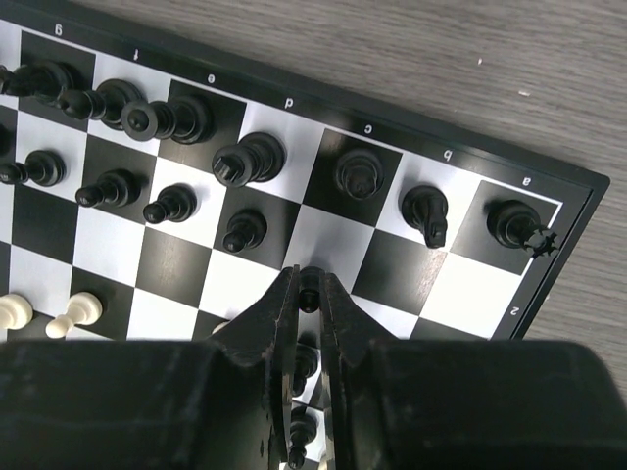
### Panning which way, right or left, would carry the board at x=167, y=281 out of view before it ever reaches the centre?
right

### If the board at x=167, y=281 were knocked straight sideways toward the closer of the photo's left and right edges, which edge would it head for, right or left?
left

